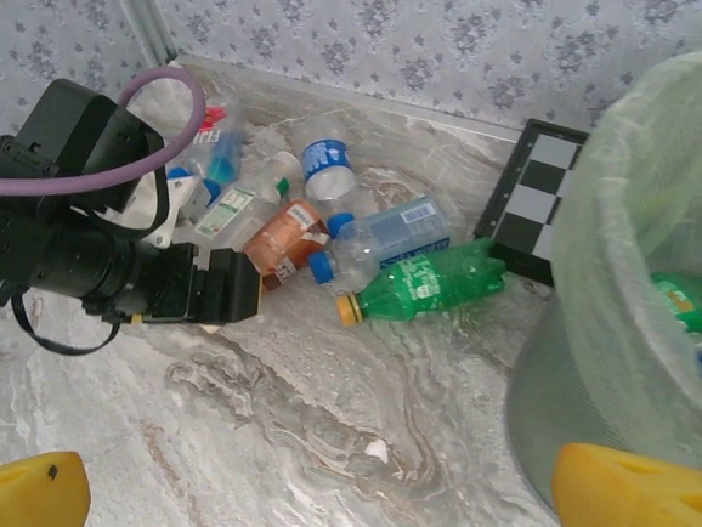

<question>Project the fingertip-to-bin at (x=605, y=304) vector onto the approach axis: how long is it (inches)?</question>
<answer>Roughly 3.7 in</answer>
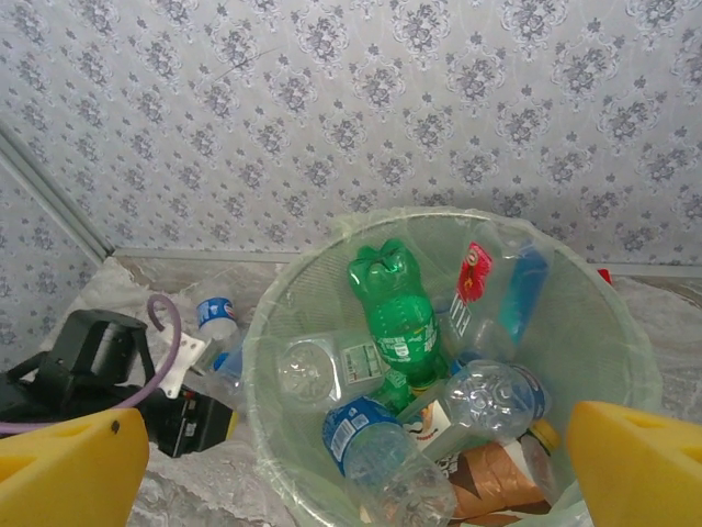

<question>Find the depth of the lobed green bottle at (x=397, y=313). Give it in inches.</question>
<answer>Roughly 14.4 in</answer>
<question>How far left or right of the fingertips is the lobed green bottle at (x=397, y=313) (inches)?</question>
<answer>1.5 in right</answer>
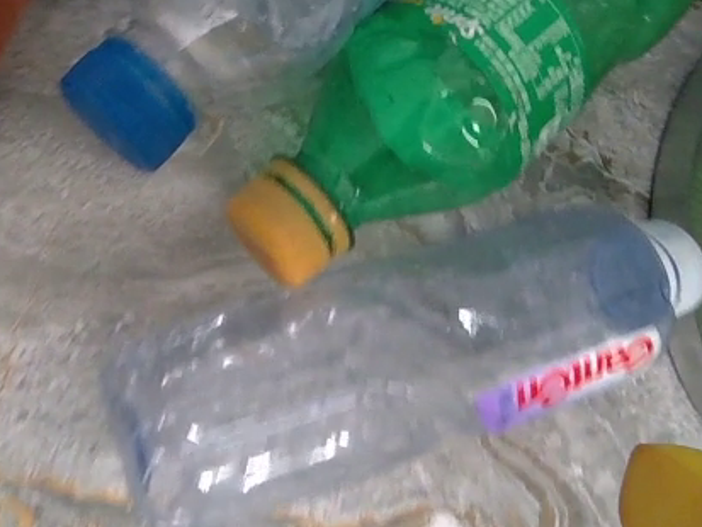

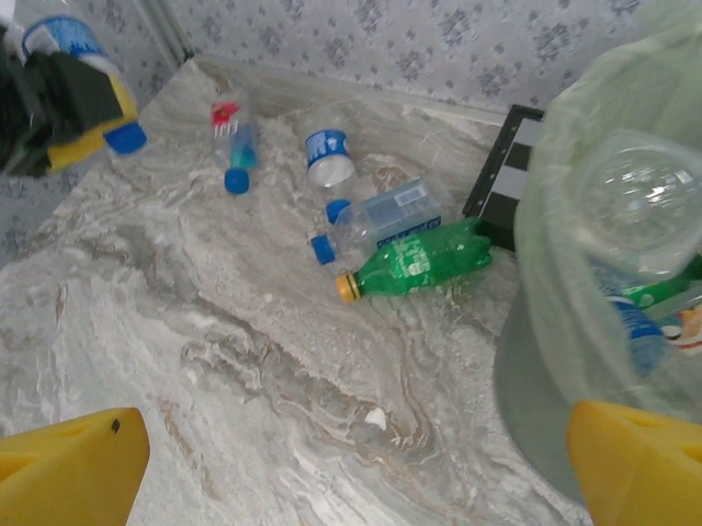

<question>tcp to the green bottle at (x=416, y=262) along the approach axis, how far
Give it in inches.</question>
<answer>Roughly 12.3 in</answer>
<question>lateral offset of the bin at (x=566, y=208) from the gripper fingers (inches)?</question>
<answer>3.4 in right</answer>
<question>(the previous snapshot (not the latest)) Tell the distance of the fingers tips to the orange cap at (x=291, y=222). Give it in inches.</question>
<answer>Roughly 3.2 in</answer>
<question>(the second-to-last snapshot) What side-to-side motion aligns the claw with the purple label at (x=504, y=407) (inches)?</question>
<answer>2.2 in right</answer>
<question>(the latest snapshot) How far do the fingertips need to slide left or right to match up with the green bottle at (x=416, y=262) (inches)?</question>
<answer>2.5 in right</answer>
